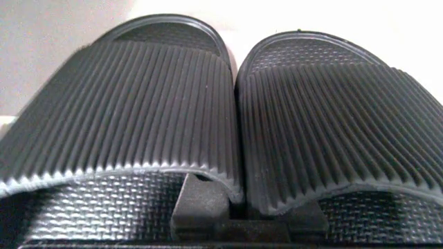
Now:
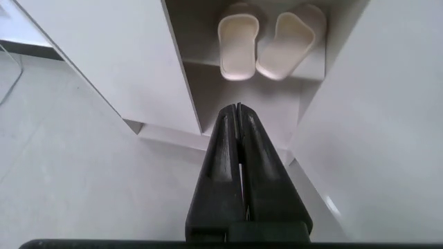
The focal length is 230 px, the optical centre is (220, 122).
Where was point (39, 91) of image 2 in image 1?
out of view
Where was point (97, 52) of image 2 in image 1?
out of view
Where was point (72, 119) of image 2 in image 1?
out of view
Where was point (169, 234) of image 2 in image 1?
out of view
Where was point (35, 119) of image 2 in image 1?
out of view
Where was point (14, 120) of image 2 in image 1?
out of view
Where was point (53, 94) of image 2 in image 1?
out of view
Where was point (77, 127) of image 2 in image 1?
out of view
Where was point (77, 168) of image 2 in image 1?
out of view
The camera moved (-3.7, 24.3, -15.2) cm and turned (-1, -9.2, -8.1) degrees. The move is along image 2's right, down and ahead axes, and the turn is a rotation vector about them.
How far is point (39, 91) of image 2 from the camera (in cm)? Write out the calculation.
Match in image 1: out of view, so can't triangulate
Depth ≈ 102.6 cm
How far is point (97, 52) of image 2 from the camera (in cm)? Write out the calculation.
Match in image 1: out of view, so can't triangulate
Depth ≈ 47.1 cm
